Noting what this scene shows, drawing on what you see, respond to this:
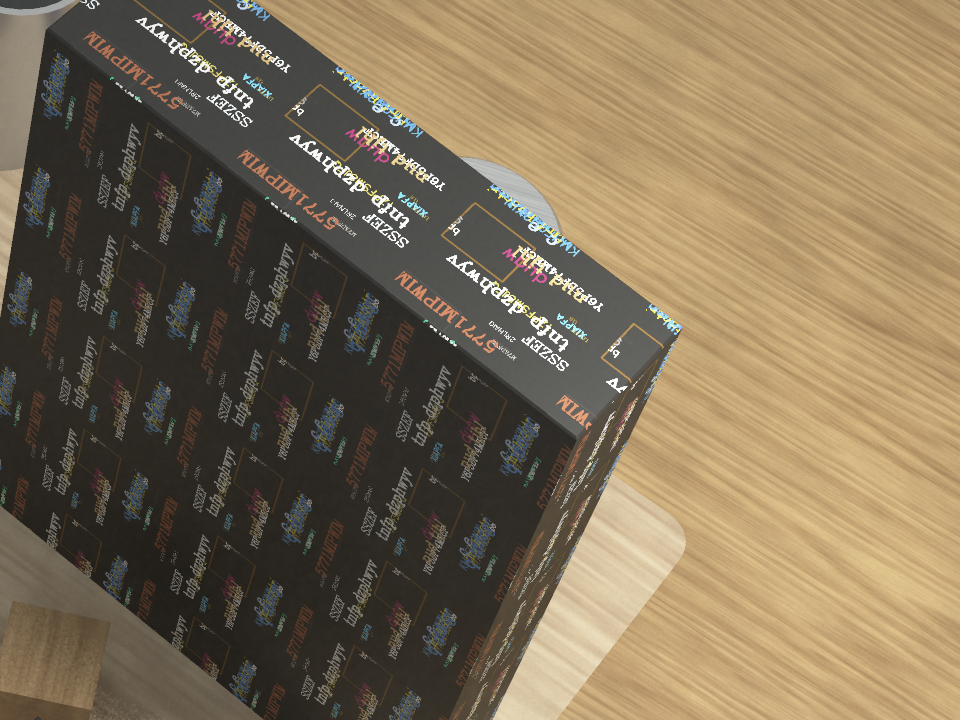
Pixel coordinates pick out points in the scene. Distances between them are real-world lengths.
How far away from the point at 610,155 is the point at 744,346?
10.9 cm

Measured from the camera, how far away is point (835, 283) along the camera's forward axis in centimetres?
143.7

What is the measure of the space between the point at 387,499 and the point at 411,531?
0.046 feet

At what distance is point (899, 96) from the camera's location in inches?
59.10

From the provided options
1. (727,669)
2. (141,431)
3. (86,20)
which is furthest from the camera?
(727,669)

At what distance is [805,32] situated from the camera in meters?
1.51

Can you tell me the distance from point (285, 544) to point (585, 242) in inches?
11.90

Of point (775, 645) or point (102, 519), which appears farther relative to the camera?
point (775, 645)

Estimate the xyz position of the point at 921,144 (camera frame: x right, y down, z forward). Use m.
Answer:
(0.201, -0.098, 1.489)

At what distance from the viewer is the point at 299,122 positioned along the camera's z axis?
1.05m

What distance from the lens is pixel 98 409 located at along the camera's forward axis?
1.19 metres

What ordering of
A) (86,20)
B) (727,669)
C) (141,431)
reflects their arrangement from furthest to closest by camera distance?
(727,669) > (141,431) > (86,20)

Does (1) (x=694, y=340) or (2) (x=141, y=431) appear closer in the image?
(2) (x=141, y=431)

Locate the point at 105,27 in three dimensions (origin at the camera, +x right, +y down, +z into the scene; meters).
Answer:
(-0.121, -0.107, 1.054)

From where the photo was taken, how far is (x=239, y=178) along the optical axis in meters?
1.03

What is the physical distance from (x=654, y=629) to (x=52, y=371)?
28.2 cm

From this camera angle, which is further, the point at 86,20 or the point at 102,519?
the point at 102,519

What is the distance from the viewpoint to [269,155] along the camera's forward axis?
40.96 inches

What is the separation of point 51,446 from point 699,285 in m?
0.33

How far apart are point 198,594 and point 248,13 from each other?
26.2cm

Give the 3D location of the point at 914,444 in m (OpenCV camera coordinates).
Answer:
(0.186, 0.036, 1.401)

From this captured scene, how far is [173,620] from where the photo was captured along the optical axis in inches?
49.65

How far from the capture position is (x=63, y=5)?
1.29 m
